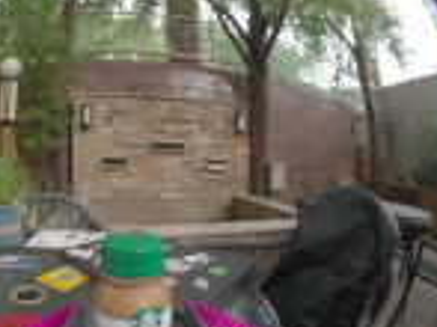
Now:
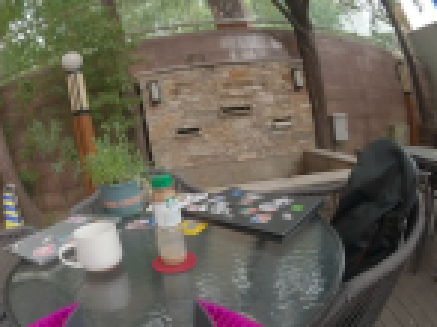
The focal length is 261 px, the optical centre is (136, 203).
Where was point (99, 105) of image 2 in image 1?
[26, 119]
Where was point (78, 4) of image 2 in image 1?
[40, 13]
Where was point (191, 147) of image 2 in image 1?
[114, 178]
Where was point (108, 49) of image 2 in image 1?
[50, 62]
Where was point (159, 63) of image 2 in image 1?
[98, 87]
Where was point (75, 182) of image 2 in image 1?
out of view
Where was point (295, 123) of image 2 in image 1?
[229, 167]
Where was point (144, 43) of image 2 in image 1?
[88, 63]
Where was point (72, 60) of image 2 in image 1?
[11, 67]
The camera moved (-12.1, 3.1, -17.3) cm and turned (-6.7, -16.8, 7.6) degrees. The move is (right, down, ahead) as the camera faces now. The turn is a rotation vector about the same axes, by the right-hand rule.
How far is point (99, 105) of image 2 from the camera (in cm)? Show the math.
In image 1: (26, 119)
Lens distortion: too large to triangulate
Estimated depth ~ 288.0 cm
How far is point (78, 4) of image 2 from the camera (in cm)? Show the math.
In image 1: (40, 13)
Lens distortion: too large to triangulate
Estimated depth ~ 280.5 cm
